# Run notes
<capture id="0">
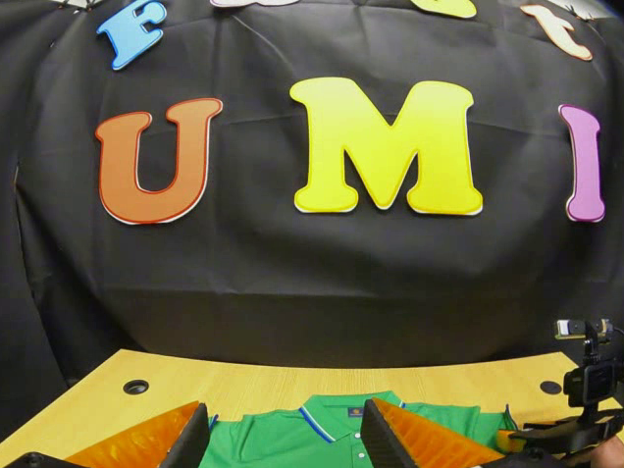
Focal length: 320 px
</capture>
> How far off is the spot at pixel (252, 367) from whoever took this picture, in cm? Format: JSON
{"estimate_cm": 54.9}
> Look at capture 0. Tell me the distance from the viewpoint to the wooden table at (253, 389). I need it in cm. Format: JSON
{"estimate_cm": 47.9}
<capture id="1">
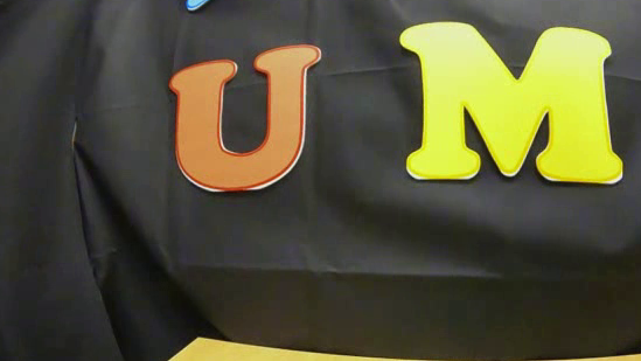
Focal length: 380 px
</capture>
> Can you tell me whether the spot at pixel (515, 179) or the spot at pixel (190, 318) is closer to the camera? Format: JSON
{"estimate": "spot at pixel (515, 179)"}
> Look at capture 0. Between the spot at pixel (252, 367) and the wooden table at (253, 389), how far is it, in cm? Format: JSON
{"estimate_cm": 7.2}
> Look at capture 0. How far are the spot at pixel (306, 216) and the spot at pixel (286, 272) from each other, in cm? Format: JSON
{"estimate_cm": 11.5}
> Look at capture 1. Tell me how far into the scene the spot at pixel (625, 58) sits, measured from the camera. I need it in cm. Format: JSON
{"estimate_cm": 42.3}
